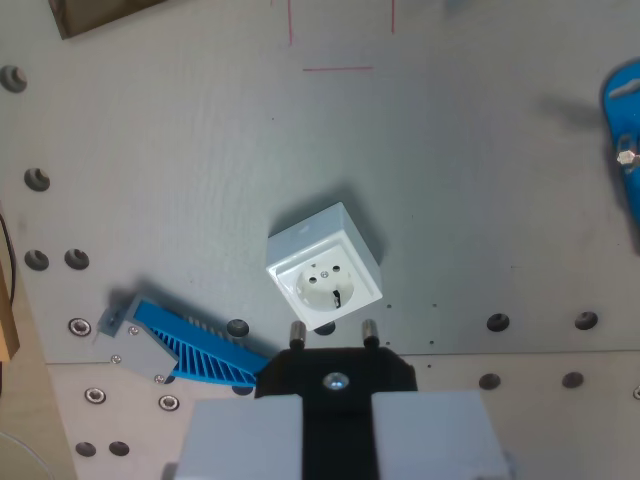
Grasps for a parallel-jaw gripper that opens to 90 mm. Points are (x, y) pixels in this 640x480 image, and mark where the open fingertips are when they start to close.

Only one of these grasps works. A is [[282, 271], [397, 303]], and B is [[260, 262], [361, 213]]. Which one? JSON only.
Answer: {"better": "B", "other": "finger_hits_object"}

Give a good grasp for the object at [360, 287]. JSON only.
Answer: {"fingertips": [[263, 274], [375, 230]]}

